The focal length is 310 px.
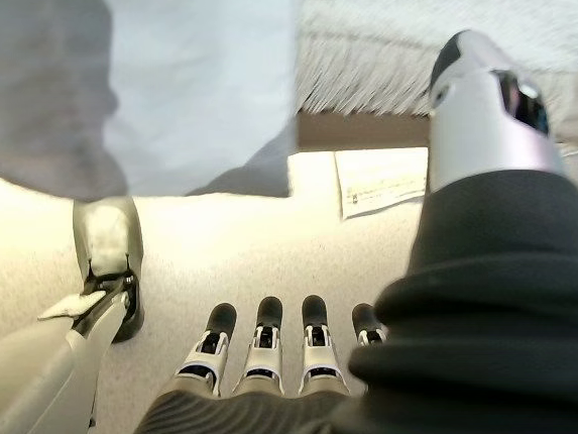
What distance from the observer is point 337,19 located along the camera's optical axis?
0.182m

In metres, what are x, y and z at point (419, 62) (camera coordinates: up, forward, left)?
(0.106, 0.218, -0.089)

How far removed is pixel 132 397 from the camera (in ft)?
1.341

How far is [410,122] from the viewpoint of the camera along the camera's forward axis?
0.275 m

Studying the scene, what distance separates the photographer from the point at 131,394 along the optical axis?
0.408m

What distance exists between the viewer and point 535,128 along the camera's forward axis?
59 millimetres

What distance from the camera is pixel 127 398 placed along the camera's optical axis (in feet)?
1.334

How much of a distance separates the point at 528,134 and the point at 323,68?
163 millimetres

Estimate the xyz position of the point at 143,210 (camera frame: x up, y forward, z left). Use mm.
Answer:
(8, 404, 189)

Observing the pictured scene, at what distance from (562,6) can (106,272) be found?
18.10 inches

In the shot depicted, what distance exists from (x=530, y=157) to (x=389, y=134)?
0.249 m

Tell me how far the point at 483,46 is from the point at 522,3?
21.1cm

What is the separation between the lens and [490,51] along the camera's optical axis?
0.069 metres

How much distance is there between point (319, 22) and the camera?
18.0 centimetres
